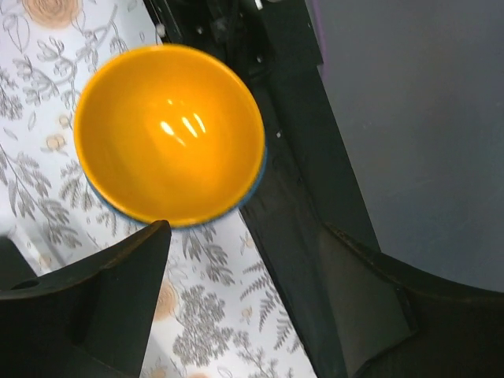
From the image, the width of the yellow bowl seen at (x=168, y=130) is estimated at 110 millimetres.
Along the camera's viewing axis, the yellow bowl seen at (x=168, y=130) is 215 millimetres out.
